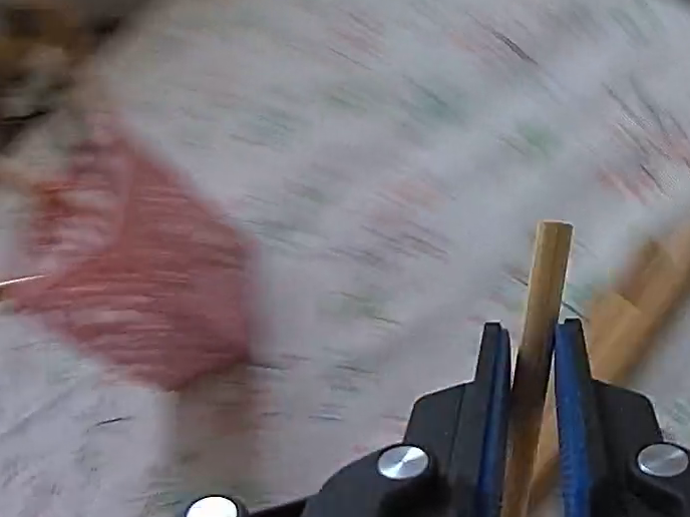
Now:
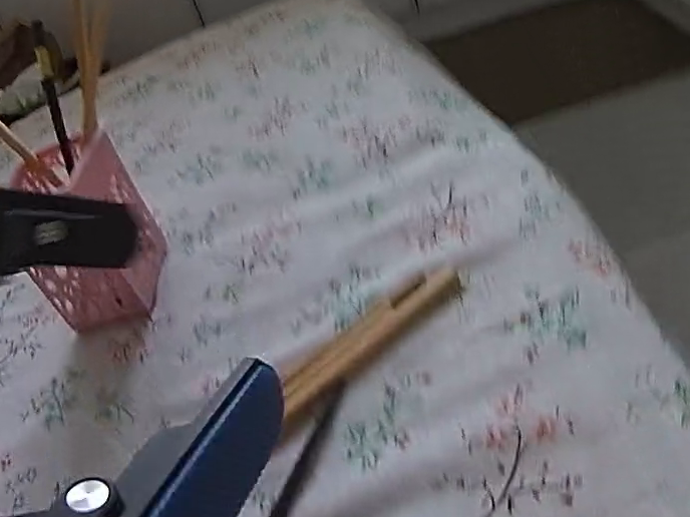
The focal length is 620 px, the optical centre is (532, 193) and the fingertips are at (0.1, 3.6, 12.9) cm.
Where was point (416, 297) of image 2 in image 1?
[660, 278]
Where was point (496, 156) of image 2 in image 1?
[687, 40]
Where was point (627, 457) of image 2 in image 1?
out of view
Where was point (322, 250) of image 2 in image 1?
[484, 219]
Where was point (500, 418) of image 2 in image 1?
out of view
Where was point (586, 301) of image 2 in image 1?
out of view
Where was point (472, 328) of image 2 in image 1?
out of view
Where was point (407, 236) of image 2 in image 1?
[609, 180]
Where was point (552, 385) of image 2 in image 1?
out of view
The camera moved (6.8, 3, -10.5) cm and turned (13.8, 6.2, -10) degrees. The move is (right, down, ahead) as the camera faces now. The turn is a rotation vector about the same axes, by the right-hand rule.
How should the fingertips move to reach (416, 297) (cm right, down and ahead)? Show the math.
In image 1: (660, 278)
Lens distortion: small
Corrected for the turn = (660, 278) rotated by (-13.8, -6.2, 10) degrees = (567, 452)
Parallax in y = 452 - 297 = 155 px
Pixels from centre = 452 - 193 = 259 px
Depth = (focal length * move down - pixels from centre * move ahead) / parallax = (620 * 3 - 259 * (-10.5)) / 155 = (1860 - (-2719.5)) / 155 = 4579.5 / 155 = 29.5 cm
Right of the camera: about -5.6 cm
Down from the camera: about 5.1 cm
From the fingertips = (right, down, depth) - fingertips = (-5.6, 5.1, 29.5) - (0.1, 3.6, 12.9) = (-5.7, 1.5, 16.6) cm
Between the fingers? no
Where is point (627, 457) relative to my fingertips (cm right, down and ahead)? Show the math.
In image 1: out of view, so can't triangulate
Depth: about 22.0 cm
Right of the camera: about 3.6 cm
Down from the camera: about 10.1 cm
From the fingertips = (right, down, depth) - fingertips = (3.6, 10.1, 22.0) - (0.1, 3.6, 12.9) = (3.5, 6.5, 9.1) cm
Between the fingers? no
